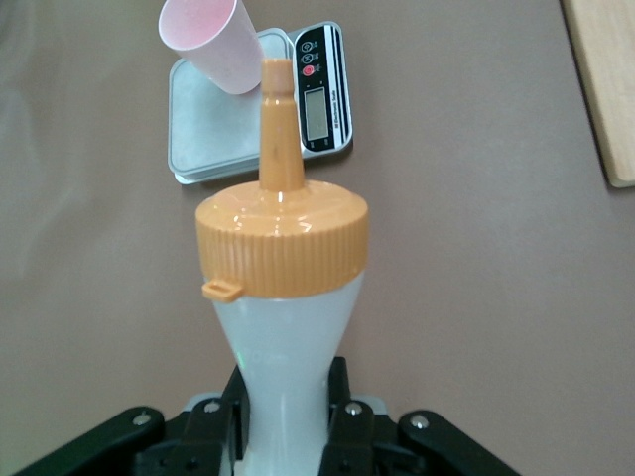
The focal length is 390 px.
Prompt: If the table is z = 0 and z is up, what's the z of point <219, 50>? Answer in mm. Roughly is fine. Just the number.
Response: 109

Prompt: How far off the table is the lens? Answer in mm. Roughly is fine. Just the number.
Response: 350

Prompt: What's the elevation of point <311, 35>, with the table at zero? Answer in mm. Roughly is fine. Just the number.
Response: 21

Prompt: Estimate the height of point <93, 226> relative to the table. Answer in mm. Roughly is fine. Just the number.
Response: 0

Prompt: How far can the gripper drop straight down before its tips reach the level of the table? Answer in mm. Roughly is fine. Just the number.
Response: 190

